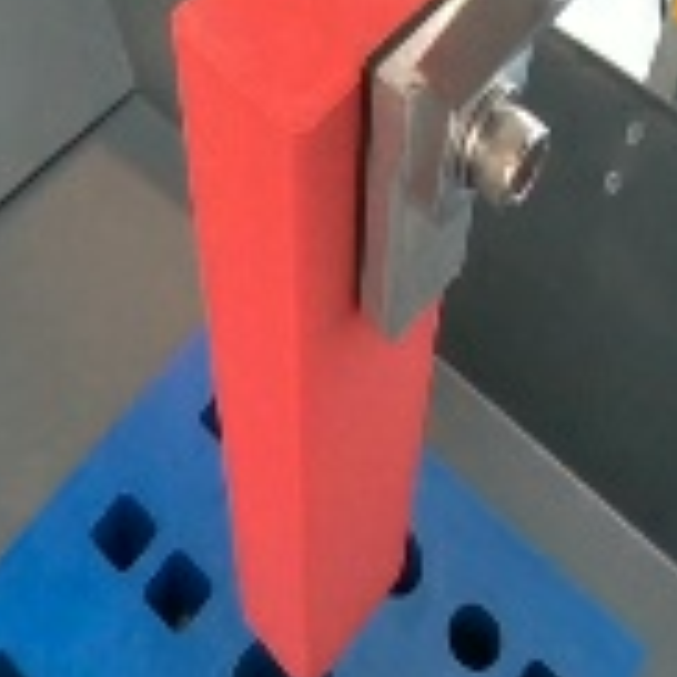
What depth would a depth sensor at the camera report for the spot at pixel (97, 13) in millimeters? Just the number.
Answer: 556
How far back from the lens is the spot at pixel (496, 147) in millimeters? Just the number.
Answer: 112
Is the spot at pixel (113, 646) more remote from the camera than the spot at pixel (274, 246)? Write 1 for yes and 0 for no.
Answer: 1
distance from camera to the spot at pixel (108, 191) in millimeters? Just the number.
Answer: 532
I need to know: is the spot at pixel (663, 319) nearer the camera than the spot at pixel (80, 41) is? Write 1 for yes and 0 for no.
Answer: 1
